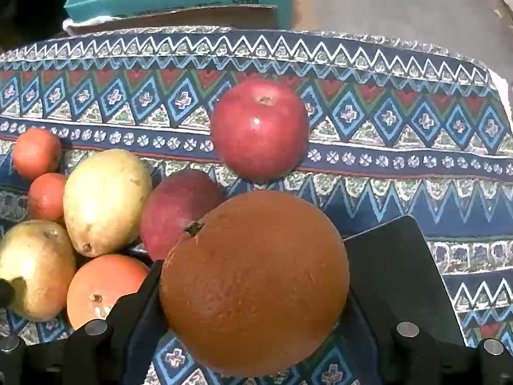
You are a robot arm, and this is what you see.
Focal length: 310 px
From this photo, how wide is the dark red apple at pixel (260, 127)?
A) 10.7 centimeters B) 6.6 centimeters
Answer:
B
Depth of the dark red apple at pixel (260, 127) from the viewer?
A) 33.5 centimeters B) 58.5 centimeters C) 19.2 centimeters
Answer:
C
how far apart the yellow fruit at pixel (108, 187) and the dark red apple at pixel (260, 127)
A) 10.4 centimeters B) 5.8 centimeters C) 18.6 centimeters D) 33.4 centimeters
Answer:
A
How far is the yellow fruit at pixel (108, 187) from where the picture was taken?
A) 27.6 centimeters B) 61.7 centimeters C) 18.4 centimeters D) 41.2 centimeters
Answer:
C
